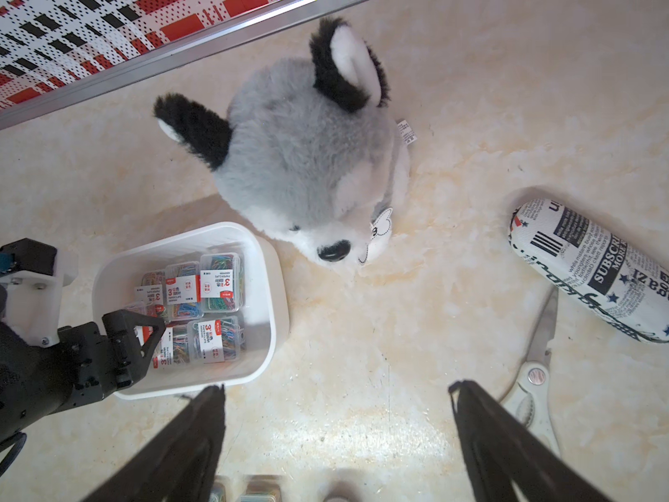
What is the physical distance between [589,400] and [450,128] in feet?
0.98

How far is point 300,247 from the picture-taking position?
19.3cm

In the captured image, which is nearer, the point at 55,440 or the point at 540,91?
the point at 540,91

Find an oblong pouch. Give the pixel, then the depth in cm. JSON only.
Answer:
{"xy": [597, 269], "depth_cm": 25.0}

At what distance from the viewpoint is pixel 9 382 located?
208 mm

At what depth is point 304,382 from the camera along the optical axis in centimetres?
35.2

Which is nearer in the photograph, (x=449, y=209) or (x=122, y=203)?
(x=449, y=209)

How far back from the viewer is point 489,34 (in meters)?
0.32

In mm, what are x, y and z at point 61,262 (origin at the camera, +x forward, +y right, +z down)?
(273, -262, 10)

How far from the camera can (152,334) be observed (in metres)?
0.33

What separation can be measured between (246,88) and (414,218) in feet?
0.76

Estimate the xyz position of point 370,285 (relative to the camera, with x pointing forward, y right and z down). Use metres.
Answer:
(0.338, 0.044, 0.039)

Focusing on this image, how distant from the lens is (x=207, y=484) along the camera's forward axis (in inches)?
3.39

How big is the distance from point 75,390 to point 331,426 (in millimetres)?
256

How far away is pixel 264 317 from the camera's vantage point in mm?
367

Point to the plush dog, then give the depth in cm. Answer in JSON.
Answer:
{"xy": [303, 152], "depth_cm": 13.6}

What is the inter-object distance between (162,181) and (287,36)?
267 mm

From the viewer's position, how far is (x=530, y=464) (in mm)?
62

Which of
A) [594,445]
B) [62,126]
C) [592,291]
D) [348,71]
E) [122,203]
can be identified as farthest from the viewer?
[62,126]
